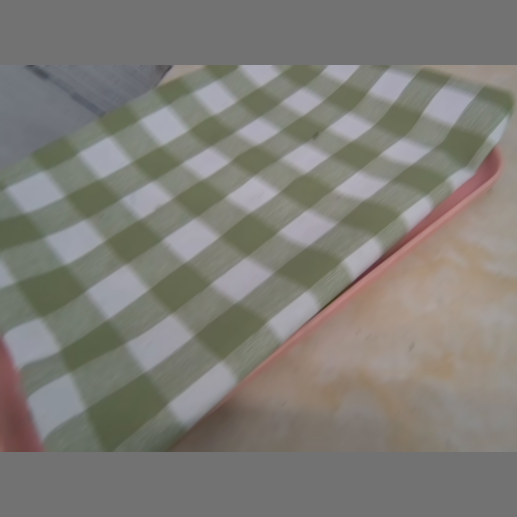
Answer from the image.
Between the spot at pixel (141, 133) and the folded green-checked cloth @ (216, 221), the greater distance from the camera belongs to the spot at pixel (141, 133).
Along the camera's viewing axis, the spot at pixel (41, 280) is 183 mm out.
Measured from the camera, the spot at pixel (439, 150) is 205 mm away.
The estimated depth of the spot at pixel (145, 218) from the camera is 204 mm.
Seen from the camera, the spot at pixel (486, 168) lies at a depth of 197 mm.
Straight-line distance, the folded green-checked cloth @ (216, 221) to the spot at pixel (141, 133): 93 mm.
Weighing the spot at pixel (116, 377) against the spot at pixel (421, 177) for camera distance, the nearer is the spot at pixel (116, 377).
